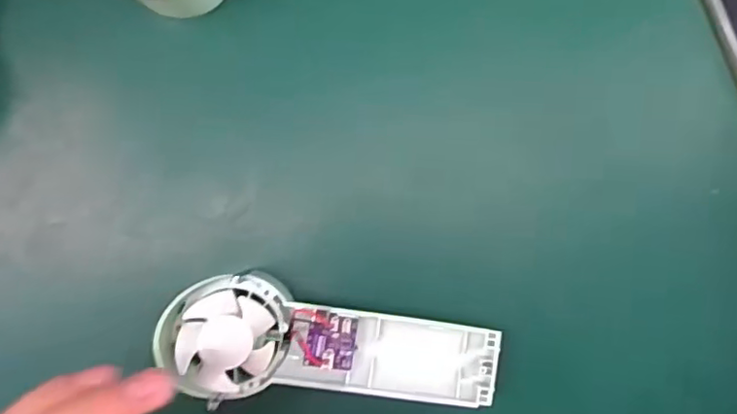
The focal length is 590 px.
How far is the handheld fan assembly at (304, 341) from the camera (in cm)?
30.6
